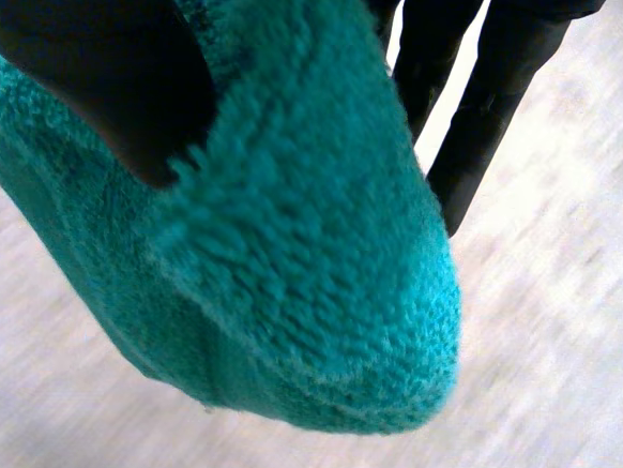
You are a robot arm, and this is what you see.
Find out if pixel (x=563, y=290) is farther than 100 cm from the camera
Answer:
no
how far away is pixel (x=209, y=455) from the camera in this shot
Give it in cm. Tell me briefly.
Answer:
41.5 cm from the camera.
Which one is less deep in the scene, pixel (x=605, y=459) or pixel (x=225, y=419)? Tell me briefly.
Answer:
Pixel (x=225, y=419), it seems.
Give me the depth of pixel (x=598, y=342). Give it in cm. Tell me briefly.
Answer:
About 57.3 cm from the camera.
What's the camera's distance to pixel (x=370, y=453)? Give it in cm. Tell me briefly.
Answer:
Depth: 45.4 cm.
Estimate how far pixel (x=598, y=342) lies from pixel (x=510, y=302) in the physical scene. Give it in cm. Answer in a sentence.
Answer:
They're about 14.0 cm apart.
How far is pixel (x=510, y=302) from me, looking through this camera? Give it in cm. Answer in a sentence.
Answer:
The camera is 56.0 cm from pixel (x=510, y=302).
